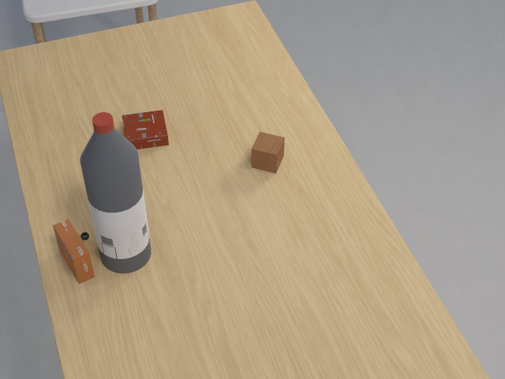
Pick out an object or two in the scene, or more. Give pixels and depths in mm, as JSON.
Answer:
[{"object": "block", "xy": [267, 152], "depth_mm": 1523}, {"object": "bottle", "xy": [116, 197], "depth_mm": 1256}]

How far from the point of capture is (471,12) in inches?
134.99

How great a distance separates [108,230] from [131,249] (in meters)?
0.059

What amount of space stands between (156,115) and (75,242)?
1.226ft

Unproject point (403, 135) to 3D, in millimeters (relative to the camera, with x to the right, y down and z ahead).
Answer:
(535, -191, 2916)

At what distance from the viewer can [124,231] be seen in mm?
1316

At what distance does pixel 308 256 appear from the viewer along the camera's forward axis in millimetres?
1420

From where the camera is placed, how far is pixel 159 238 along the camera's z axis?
144.7cm

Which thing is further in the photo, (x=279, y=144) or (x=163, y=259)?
(x=279, y=144)

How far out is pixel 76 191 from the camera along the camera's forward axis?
152.2cm

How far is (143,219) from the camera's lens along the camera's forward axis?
1.336 meters

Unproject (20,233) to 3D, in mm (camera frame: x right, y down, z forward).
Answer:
(-732, 138, 2601)

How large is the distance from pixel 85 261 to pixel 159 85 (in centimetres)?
51.5

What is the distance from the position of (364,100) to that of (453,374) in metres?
1.885

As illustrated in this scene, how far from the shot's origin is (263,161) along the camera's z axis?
1543 millimetres

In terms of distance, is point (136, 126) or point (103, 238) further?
point (136, 126)

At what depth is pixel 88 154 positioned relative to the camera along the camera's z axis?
4.013ft

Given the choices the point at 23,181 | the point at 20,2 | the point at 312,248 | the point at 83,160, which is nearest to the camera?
the point at 83,160
